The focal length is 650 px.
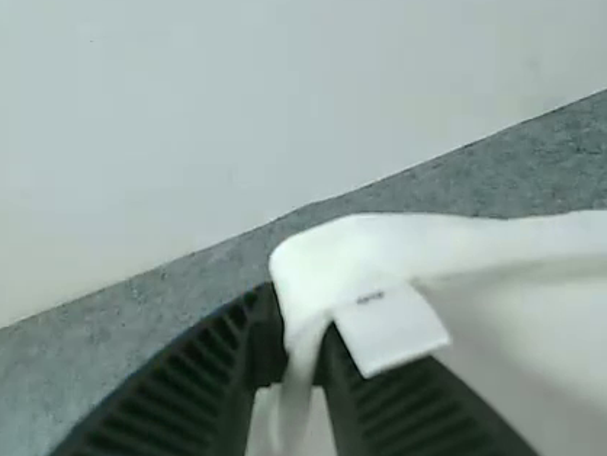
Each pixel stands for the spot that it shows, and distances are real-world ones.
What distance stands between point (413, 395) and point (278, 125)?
0.376 m

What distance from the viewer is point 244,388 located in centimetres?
10.9

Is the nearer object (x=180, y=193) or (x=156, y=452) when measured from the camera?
(x=156, y=452)

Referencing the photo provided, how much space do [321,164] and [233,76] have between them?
0.096m

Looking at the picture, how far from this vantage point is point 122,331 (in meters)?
0.518

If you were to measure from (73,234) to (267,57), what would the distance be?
216 millimetres

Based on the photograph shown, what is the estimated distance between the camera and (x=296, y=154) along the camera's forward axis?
0.478 metres

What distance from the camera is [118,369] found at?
491mm

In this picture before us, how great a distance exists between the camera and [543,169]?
422mm

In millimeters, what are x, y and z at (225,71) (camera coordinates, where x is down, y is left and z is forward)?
(-104, 52, 431)

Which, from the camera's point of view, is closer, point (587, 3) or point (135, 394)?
point (135, 394)

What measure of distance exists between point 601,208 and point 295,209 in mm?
226

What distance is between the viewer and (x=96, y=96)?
1.447 ft

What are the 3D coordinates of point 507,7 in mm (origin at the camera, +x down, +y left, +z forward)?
(-140, -130, 405)

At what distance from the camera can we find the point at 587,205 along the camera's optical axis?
0.385 metres

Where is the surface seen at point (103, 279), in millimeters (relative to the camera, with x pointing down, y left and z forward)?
(42, 165, 554)

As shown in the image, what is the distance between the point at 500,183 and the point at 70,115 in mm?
294

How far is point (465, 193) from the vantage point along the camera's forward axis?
0.441m

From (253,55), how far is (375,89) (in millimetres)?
86

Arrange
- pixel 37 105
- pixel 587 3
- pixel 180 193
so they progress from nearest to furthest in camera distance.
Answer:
1. pixel 587 3
2. pixel 37 105
3. pixel 180 193

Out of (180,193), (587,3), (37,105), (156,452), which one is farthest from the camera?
(180,193)

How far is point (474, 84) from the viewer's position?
443 millimetres

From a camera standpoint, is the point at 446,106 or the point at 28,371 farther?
the point at 28,371
